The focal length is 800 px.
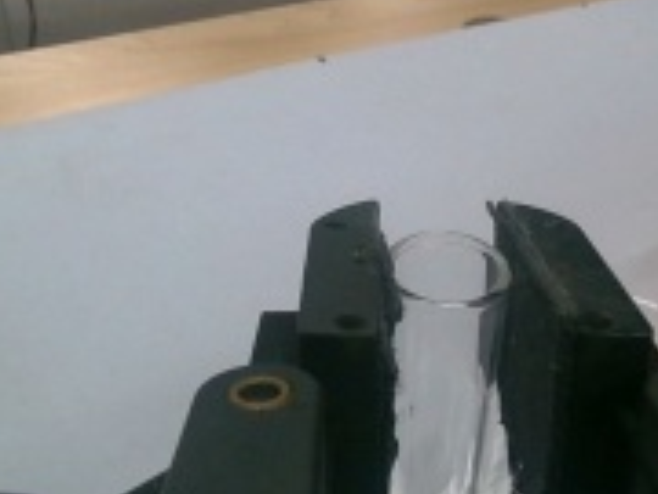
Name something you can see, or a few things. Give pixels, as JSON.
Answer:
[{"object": "clear glass test tube", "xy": [444, 371]}]

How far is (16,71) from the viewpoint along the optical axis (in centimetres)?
43.6

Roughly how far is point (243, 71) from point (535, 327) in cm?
38.8

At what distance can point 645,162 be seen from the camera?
1.247ft

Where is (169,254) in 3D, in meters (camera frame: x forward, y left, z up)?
(0.306, 0.060, -0.003)

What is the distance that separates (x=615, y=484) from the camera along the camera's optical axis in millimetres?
81

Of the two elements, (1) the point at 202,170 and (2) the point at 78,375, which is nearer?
(2) the point at 78,375

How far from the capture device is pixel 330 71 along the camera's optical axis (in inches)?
16.63

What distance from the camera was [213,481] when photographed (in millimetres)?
62

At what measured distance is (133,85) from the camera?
43.2 centimetres

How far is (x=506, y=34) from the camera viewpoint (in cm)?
47.4

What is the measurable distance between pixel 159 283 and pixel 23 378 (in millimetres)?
59

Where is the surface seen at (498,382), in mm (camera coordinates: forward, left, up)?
(99, -22, -17)

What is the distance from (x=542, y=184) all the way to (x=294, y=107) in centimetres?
12.5

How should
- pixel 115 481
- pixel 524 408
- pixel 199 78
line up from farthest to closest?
pixel 199 78, pixel 115 481, pixel 524 408

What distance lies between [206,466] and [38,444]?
194 millimetres

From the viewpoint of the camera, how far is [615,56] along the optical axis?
465 mm

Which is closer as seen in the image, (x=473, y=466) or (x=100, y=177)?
(x=473, y=466)
